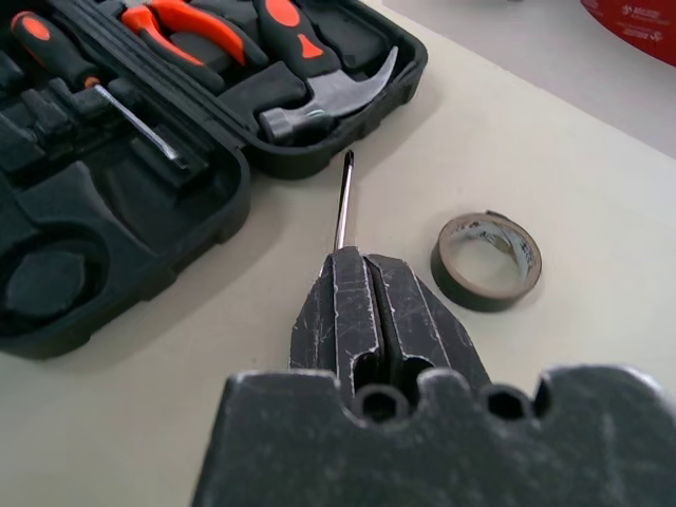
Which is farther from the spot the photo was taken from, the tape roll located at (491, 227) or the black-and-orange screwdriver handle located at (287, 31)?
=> black-and-orange screwdriver handle
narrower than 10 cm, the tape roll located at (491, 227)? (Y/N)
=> Y
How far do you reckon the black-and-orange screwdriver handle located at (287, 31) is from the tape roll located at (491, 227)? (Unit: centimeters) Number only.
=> 17.8
